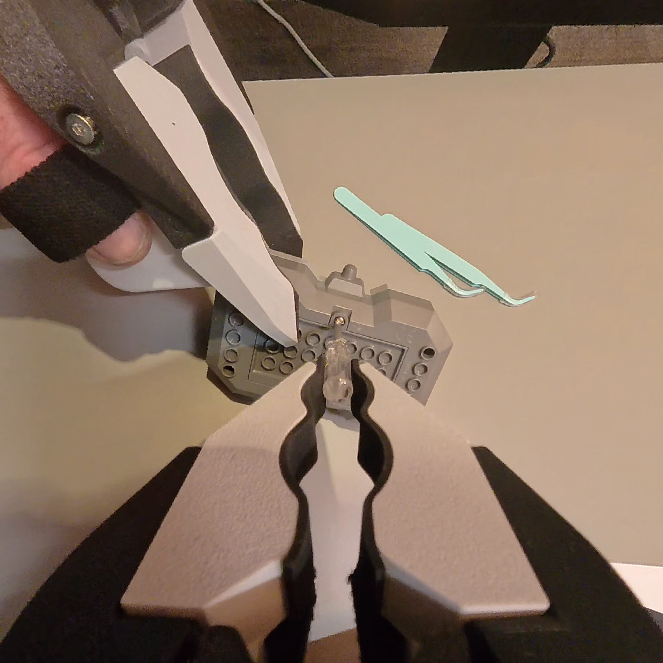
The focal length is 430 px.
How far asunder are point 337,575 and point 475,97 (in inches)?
11.46

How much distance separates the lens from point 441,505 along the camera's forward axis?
0.247 ft

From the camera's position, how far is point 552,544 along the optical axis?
0.067 metres

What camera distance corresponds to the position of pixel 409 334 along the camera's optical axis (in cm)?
18.2

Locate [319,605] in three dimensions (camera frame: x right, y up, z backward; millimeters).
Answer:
(-6, -137, -196)

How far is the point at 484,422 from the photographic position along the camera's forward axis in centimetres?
23.6

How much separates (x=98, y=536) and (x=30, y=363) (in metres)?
0.174

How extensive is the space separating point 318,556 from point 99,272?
0.158m

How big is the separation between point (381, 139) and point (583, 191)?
13.1cm

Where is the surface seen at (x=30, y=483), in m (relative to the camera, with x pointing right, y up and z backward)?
(-0.138, -0.071, -0.193)

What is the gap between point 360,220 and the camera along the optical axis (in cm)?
25.7

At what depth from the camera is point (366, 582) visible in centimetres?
19.7

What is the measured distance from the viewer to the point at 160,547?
0.067 meters

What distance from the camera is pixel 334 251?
250mm

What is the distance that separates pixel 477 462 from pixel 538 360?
0.619 feet

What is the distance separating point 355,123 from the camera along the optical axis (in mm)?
274

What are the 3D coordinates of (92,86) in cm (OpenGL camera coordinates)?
(-5.0, 5.0, -10.2)
